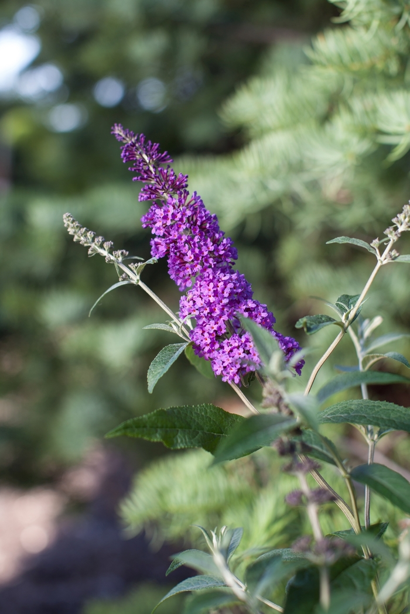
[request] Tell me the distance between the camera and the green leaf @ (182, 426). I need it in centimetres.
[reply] 32.7
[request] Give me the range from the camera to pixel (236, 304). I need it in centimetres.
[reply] 35.2
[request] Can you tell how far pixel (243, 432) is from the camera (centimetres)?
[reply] 27.2
